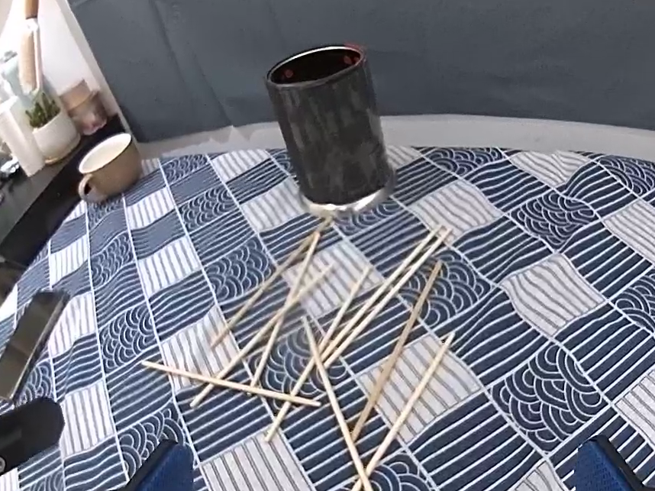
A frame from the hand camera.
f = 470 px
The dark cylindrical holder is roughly 9.8 centimetres across.
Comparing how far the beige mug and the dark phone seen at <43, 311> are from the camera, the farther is the beige mug.
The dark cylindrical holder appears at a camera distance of 40.1 centimetres.
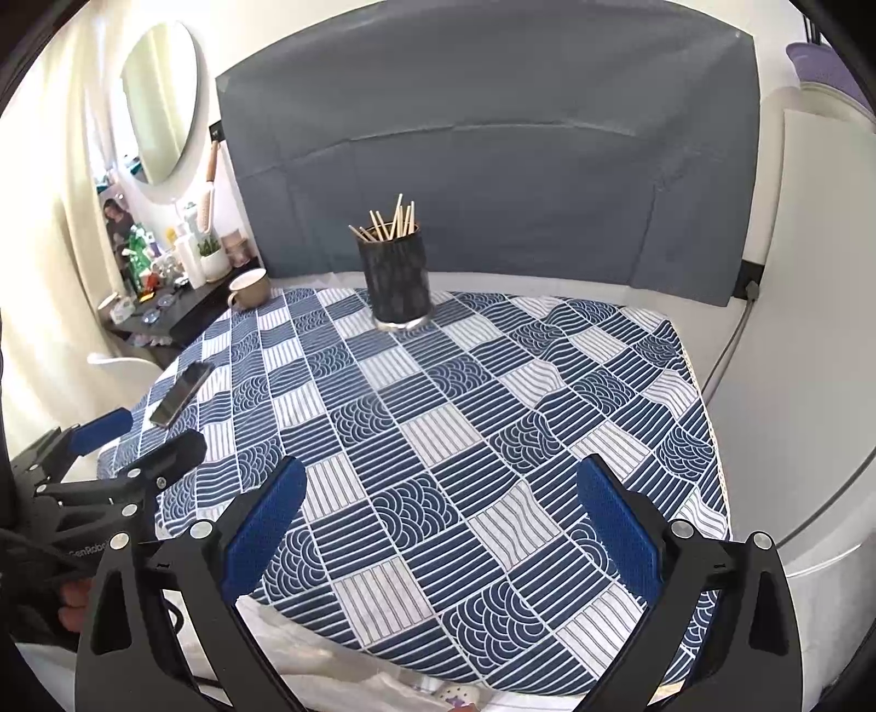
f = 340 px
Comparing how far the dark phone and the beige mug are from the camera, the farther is the beige mug.
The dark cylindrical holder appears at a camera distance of 49.8 centimetres.
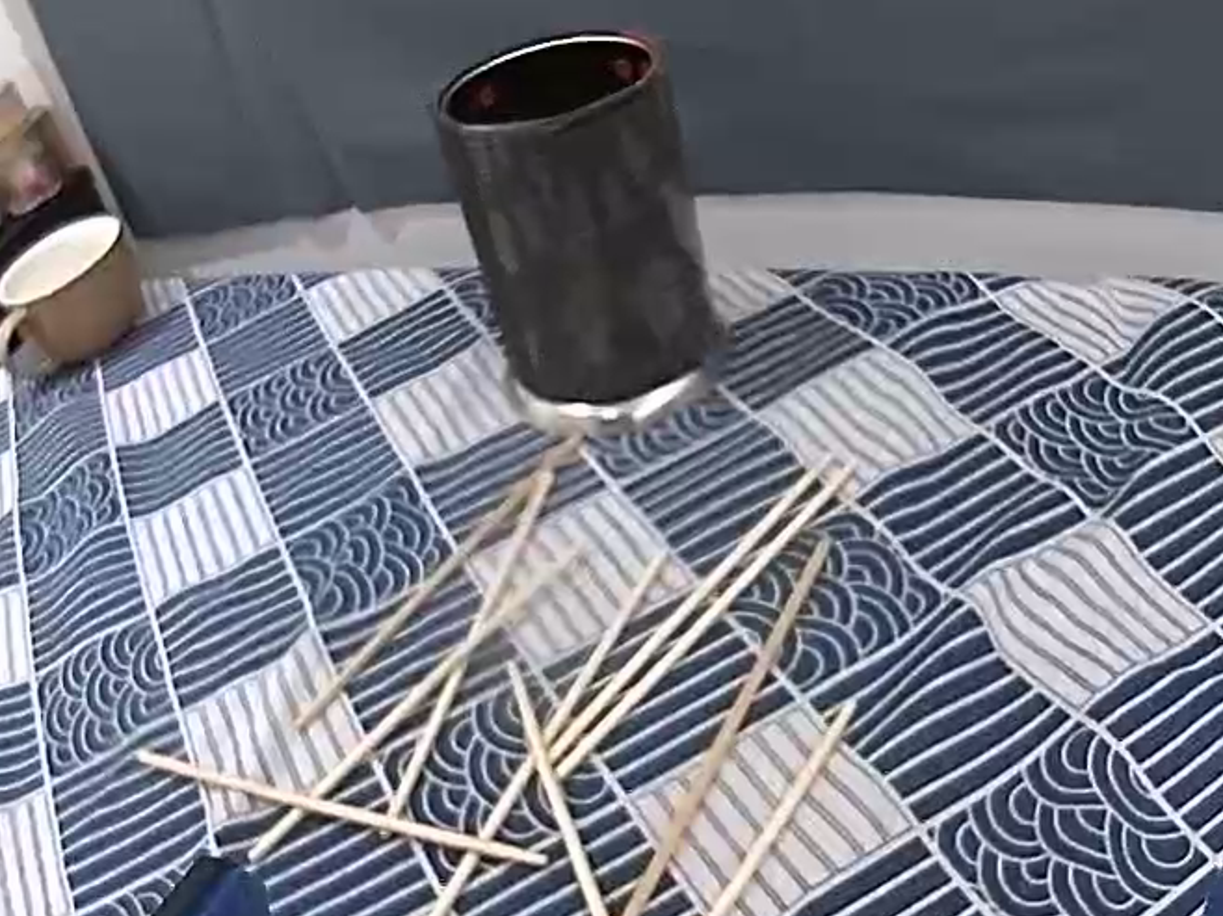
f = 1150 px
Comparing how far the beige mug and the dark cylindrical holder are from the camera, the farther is the beige mug.
